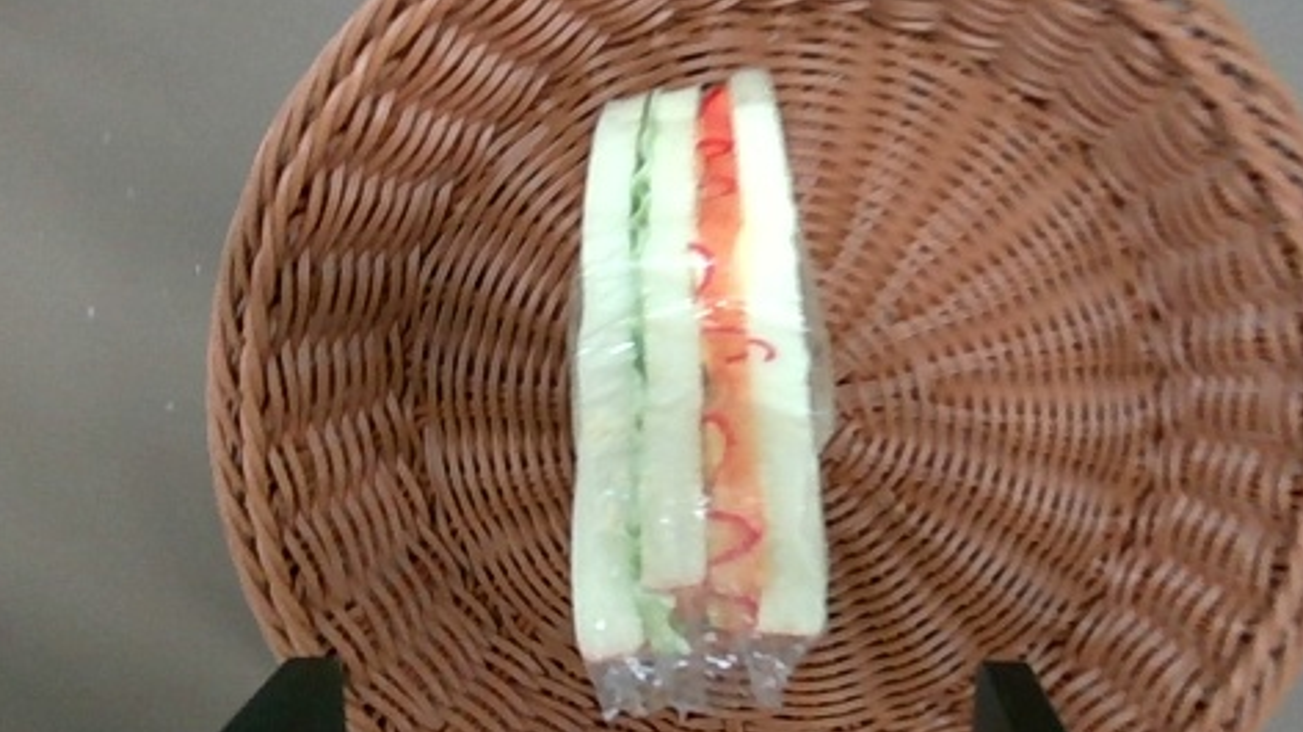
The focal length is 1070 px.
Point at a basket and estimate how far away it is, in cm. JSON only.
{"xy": [1100, 352], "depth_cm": 30.4}
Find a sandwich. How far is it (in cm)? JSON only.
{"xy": [699, 388], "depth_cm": 22.3}
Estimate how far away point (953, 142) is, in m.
0.296
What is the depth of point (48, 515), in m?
0.332
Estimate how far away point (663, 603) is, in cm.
19.9
